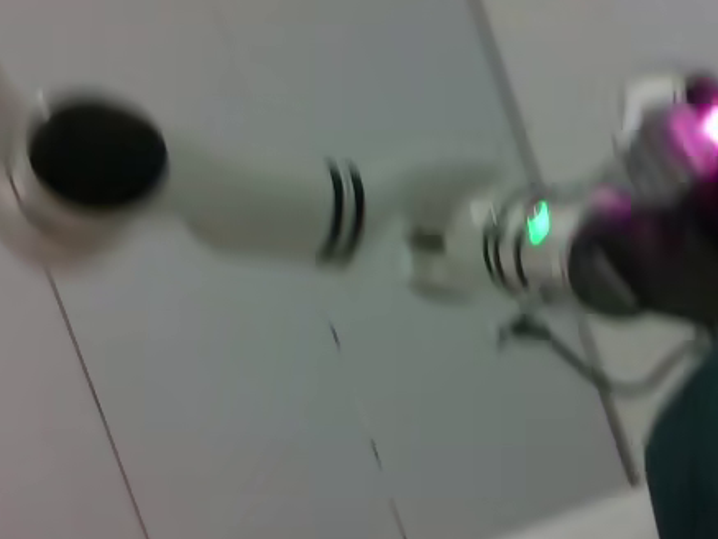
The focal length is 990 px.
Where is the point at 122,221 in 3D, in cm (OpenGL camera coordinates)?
(-10.6, 2.1, -46.1)

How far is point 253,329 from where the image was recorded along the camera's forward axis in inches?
57.52

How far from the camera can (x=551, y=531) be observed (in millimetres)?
757

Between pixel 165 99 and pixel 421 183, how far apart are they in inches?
39.29

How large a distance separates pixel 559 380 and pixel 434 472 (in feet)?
0.758

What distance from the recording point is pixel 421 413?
1.459m

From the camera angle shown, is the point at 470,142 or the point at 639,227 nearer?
the point at 639,227

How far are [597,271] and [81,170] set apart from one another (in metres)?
0.226

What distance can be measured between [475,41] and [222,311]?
20.77 inches

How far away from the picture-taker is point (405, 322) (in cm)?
144.7

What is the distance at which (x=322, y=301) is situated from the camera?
1452 mm

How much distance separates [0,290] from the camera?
4.815 ft

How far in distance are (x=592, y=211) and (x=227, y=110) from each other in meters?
1.101

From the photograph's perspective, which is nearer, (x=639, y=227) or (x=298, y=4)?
(x=639, y=227)

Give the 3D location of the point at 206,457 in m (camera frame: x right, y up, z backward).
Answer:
(-0.223, -0.276, -1.469)

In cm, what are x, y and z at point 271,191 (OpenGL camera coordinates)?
(-4.2, 3.8, -49.3)

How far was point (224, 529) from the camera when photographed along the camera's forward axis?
147.0 cm

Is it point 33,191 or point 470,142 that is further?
point 470,142

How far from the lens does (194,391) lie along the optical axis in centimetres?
146.7

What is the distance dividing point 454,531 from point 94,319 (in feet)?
2.004

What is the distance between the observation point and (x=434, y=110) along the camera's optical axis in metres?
1.405
